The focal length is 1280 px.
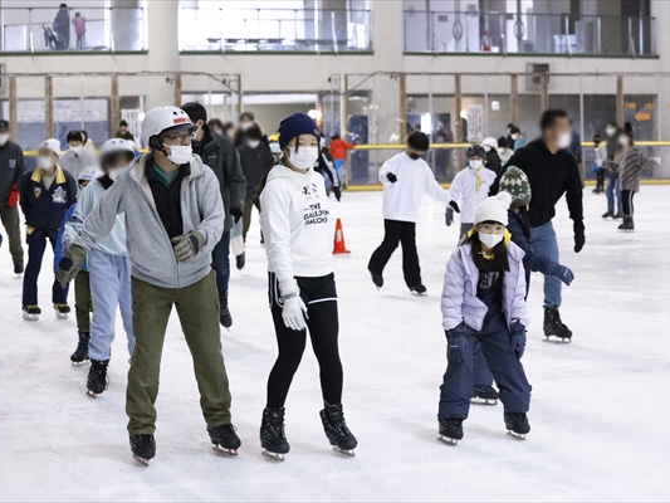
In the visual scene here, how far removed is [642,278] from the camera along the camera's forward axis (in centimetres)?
1284

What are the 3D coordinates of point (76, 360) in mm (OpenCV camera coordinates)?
(-1665, 699, 8217)

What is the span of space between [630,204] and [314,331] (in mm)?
13603

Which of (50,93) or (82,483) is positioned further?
(50,93)

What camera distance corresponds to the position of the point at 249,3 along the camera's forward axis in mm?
32113

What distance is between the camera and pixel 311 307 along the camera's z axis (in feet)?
18.4

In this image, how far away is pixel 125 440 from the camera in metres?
6.19

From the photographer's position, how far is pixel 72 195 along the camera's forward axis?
9.81 m

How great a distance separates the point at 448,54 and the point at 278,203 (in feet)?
97.0

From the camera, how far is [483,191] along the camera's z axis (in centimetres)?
1189

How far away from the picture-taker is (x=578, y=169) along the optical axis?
14.5 feet

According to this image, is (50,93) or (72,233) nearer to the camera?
(72,233)

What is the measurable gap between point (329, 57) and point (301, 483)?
94.0ft

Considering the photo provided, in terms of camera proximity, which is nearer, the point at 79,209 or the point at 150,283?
the point at 150,283

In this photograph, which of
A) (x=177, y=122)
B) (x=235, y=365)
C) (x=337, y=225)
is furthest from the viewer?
(x=337, y=225)

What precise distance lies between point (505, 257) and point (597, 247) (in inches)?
427

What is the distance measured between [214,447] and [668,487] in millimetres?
2048

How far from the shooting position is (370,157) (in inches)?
1309

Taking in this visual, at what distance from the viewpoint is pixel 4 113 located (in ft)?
96.5

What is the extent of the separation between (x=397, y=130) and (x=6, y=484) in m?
28.6

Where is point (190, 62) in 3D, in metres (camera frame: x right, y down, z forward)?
(-3.65, -4.78, 32.28)

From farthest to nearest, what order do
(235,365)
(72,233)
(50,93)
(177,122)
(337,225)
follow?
(50,93) > (337,225) > (235,365) > (72,233) > (177,122)

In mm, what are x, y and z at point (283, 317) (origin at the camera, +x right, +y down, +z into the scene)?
(-219, 280, 5412)
